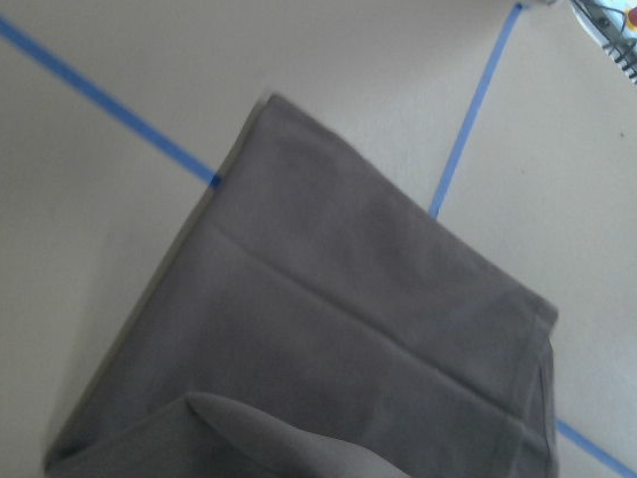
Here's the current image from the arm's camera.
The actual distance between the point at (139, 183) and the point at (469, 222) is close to 27 cm.
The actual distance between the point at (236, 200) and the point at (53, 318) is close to 13 cm.
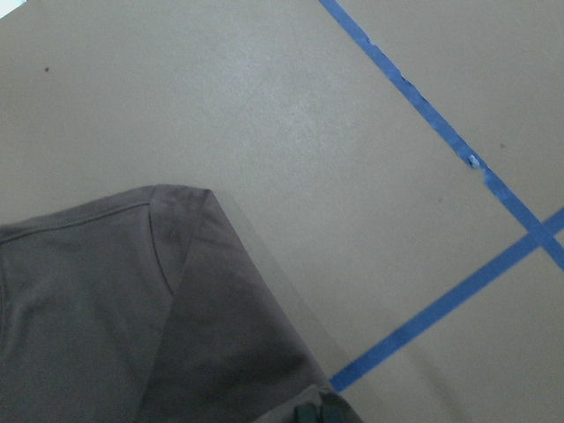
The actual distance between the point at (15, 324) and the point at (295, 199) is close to 21 cm.
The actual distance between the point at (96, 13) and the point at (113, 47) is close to 4 cm.
